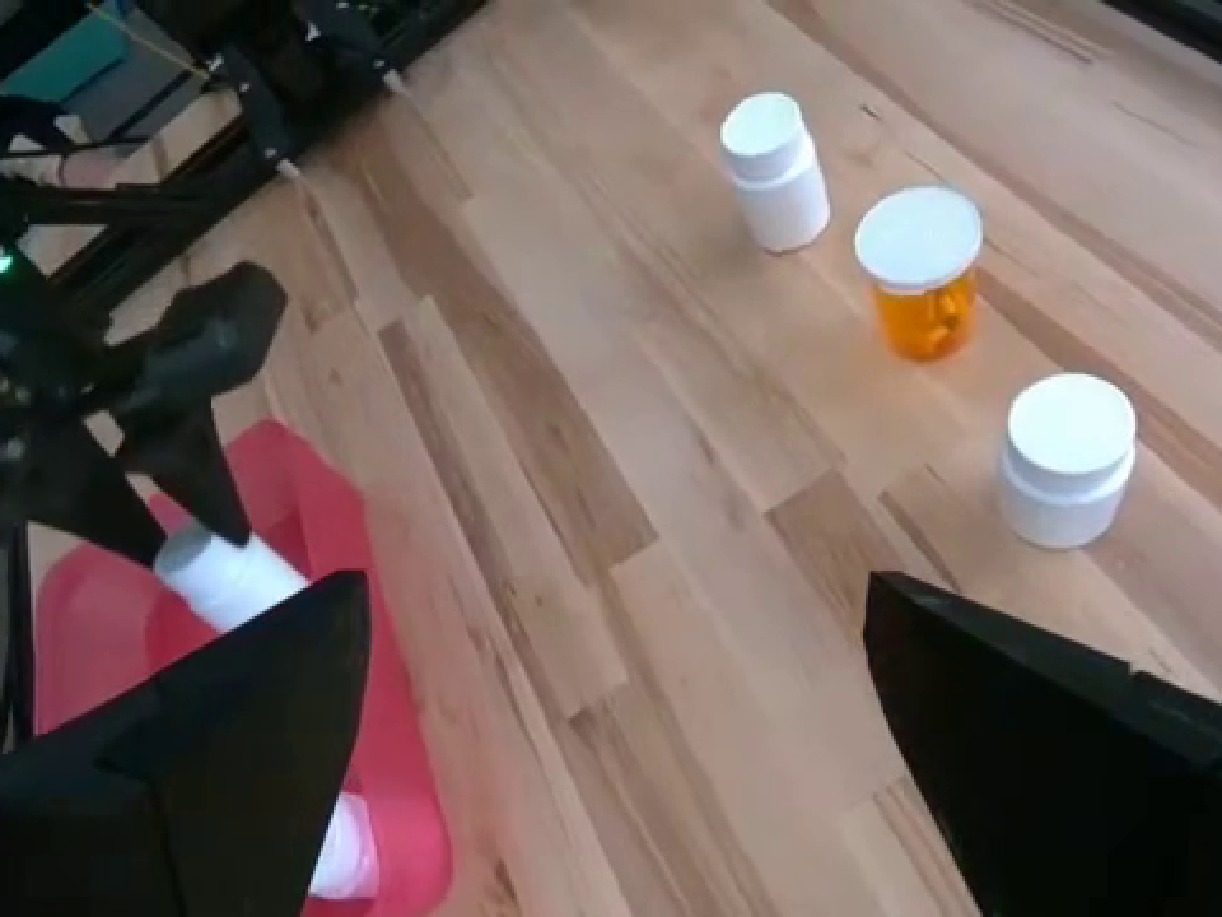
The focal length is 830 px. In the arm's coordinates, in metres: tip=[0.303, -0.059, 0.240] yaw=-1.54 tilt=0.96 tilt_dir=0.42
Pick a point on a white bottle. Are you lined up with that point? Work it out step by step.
White bottle: at (767, 141)
Going straight down, the gripper lands at: (900, 797)
Gap right in the image: about 0.004 m
Gap up in the image: about 0.260 m
Image right, in the arm's axes = (cos(yaw), sin(yaw)) = (cos(-1.54), sin(-1.54)) = (0.031, -1.000)
Image up, in the arm's axes = (-sin(yaw), cos(yaw)) = (1.000, 0.031)
Move = gap right * image right + gap up * image up = 0.004 * (0.031, -1.000) + 0.260 * (1.000, 0.031) = (0.260, 0.004) m
Target = tip + move = (0.303, -0.059) + (0.260, 0.004) = (0.563, -0.055) m
Length of the move = sqrt(0.260^2 + 0.004^2) = 0.260 m
Lined up (within 0.02 m)? 0.260 >= 0.02, so no
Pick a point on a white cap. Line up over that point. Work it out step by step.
White cap: at (920, 238)
Going straight down, the gripper lands at: (900, 797)
Gap right in the image: about 0.052 m
Gap up in the image: about 0.190 m
Image right, in the arm's axes = (cos(yaw), sin(yaw)) = (cos(-1.54), sin(-1.54)) = (0.031, -1.000)
Image up, in the arm's axes = (-sin(yaw), cos(yaw)) = (1.000, 0.031)
Move = gap right * image right + gap up * image up = 0.052 * (0.031, -1.000) + 0.190 * (1.000, 0.031) = (0.192, -0.046) m
Target = tip + move = (0.303, -0.059) + (0.192, -0.046) = (0.495, -0.105) m
Length of the move = sqrt(0.192^2 + (-0.046)^2) = 0.197 m
Lined up before moving (within 0.02 m)? 0.197 >= 0.02, so no
